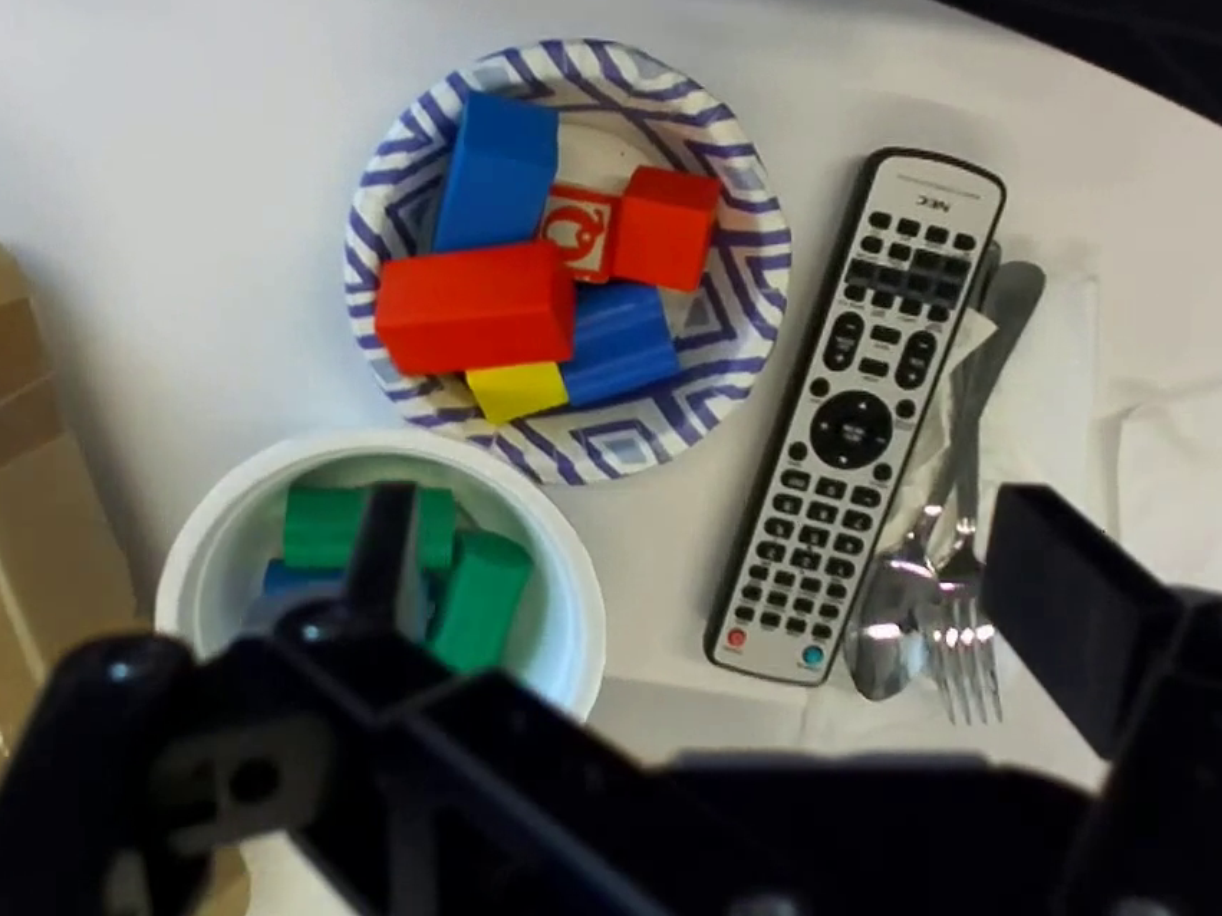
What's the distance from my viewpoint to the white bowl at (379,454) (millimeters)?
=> About 360 millimeters
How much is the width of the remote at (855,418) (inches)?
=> About 2.0 inches
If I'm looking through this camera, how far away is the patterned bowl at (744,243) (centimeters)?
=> About 36.4 centimeters
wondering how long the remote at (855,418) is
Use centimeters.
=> About 20.4 centimeters
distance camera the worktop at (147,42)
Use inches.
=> About 14.3 inches
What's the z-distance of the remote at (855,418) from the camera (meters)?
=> About 0.385 meters
